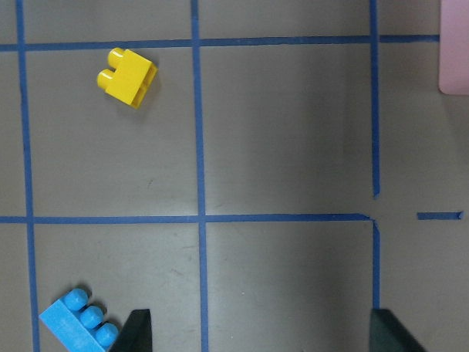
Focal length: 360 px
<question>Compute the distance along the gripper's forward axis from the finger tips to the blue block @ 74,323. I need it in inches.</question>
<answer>11.7 in.</answer>
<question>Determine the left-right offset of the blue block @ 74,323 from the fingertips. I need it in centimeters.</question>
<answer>Left by 22.8 cm.</answer>
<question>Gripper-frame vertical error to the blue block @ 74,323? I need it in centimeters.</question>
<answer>Down by 16.0 cm.</answer>
